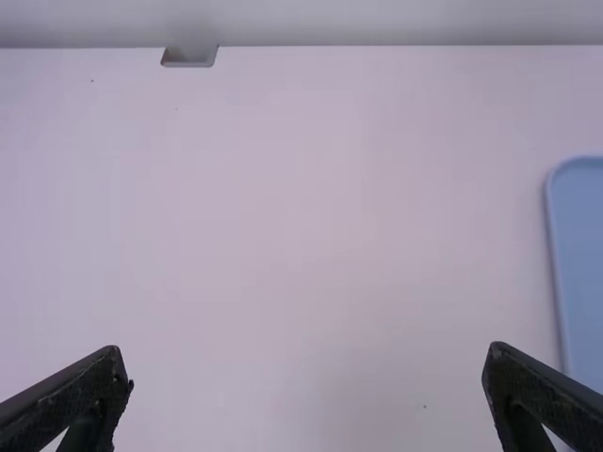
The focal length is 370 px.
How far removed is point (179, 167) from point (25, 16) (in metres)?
0.31

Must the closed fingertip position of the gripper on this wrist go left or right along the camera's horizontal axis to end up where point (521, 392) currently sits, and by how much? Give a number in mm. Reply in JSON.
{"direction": "right", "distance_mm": 46}

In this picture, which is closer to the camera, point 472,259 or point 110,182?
point 472,259

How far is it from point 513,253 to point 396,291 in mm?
99

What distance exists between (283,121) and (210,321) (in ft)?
0.67

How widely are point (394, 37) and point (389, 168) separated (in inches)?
6.94

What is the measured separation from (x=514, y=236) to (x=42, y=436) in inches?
12.59

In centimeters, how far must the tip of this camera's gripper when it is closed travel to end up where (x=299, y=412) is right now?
19.6

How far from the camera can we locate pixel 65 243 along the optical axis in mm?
342

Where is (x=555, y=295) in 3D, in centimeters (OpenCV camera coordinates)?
(19.0, 4.9, 27.6)

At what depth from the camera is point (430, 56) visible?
382 mm

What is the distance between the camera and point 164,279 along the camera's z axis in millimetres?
317

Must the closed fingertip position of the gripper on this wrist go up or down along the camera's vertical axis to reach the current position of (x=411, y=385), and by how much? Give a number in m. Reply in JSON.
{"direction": "down", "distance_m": 0.077}

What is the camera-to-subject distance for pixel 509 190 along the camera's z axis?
313 mm

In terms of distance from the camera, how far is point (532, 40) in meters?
0.39

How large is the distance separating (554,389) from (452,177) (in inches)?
11.01

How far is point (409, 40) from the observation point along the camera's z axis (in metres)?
0.41

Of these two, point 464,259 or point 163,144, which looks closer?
point 464,259

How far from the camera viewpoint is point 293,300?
298mm

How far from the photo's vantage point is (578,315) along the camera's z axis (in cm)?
26.5

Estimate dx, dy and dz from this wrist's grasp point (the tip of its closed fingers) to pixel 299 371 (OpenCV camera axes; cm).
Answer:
(-0.3, 7.1, 18.2)

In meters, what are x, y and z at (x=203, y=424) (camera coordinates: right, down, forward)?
(-0.073, 0.143, 0.270)

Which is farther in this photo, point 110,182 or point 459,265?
point 110,182

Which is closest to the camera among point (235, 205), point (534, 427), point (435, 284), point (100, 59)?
point (534, 427)

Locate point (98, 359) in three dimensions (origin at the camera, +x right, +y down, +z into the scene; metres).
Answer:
(-0.047, 0.030, 0.084)

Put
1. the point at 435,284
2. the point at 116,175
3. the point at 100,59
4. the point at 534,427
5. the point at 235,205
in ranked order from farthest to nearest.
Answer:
the point at 100,59 → the point at 116,175 → the point at 235,205 → the point at 435,284 → the point at 534,427

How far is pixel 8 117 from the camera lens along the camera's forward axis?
1.360 feet
